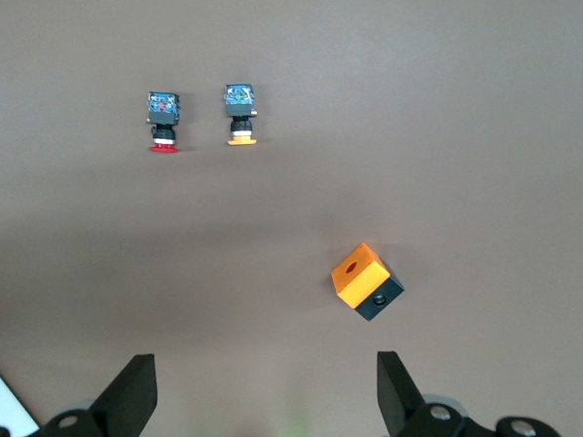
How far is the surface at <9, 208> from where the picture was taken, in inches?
21.7
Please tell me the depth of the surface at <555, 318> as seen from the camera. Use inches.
24.7
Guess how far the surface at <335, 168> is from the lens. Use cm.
54.8
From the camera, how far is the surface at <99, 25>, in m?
0.487
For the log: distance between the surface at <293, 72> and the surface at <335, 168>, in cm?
14.4
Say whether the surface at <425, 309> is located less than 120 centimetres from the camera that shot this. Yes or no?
yes
